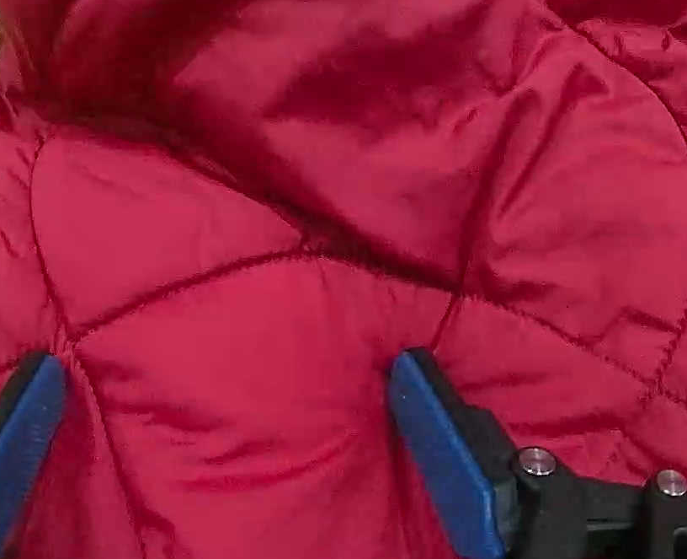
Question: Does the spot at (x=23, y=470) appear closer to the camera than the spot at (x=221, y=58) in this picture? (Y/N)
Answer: Y

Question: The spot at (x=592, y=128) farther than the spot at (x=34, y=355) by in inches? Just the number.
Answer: 1.3

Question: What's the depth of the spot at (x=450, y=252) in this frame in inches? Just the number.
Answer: 4.9

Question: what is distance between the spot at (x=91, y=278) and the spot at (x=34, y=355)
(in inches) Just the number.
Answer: 0.9

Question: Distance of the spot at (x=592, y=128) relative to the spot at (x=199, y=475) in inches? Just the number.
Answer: 5.1

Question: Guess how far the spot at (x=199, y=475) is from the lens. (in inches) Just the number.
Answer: 3.9

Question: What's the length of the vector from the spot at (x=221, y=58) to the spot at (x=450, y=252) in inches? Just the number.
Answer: 2.9

